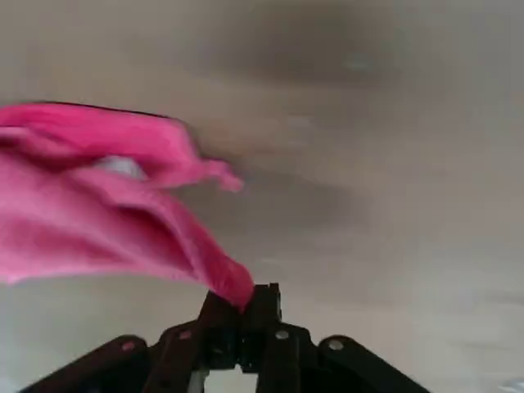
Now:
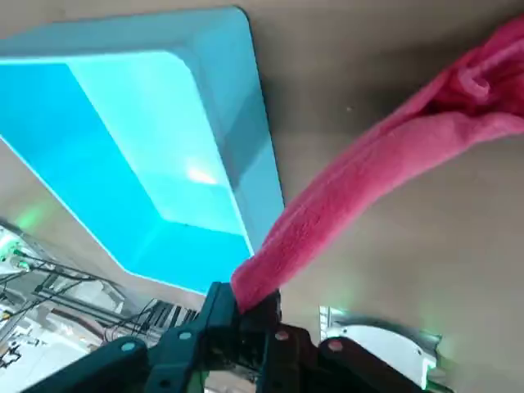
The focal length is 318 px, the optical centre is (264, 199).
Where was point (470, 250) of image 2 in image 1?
[132, 311]
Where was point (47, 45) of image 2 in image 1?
out of view
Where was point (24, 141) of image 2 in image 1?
out of view
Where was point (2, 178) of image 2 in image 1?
out of view
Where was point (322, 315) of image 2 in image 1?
out of view
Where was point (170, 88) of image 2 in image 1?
out of view
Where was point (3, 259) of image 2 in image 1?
out of view
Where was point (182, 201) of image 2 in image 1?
out of view
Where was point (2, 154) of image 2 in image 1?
out of view
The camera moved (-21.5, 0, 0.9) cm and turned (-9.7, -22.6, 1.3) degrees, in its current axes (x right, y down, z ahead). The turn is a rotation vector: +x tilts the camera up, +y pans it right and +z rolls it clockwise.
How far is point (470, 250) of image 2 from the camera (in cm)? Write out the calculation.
Match in image 1: (132, 311)
Lens distortion: small
Corrected for the turn = (132, 311) rotated by (9.7, 22.6, -1.3) degrees = (269, 248)
Disparity in x = 269 - 470 = -201 px
Pixels from centre = 269 - 264 = 5 px
Depth = (focal length * move right - pixels from centre * move ahead) / disparity = (318 * (-21.5) - 5 * 0.9) / (-201) = (-6837 - 4.5) / (-201) = -6841.5 / (-201) = 34.0 cm
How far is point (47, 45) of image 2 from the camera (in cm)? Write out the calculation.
Match in image 1: out of view, so can't triangulate
Depth by eye ≈ 21.9 cm
